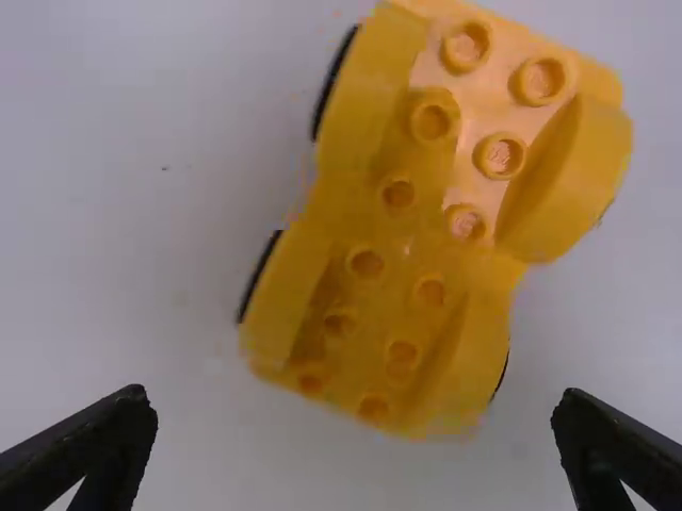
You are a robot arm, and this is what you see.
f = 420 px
### Quick one: depth of point (104, 274)? [cm]
11.5

### Looking at this photo, is point (307, 26) or point (68, 383) farther from where the picture was taken?
point (68, 383)

### I'd like to know which is nearer the camera: point (384, 417) or point (12, 360).
point (384, 417)

### For this image, is point (147, 368) less than 5 centimetres away from the camera?
nope

### Is point (117, 429) nearer than 4 centimetres to the camera or not?
nope

